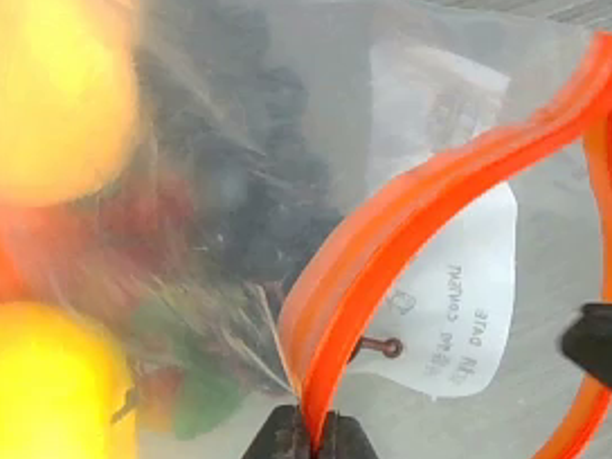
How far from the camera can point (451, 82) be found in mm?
404

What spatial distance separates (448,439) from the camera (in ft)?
1.380

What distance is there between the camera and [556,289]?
16.82 inches

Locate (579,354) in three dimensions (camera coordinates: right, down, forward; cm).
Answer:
(5.0, 2.3, 15.8)

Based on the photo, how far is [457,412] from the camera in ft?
1.379

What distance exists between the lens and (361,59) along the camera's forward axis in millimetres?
398

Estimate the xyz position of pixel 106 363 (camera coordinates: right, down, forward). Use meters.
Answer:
(-0.062, 0.042, 0.276)

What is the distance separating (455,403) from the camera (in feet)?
1.375

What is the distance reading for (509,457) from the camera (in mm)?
430

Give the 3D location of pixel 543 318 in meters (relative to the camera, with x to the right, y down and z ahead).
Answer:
(0.116, 0.044, 0.427)

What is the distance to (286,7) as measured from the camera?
1.287ft

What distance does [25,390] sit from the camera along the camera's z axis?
0.844ft
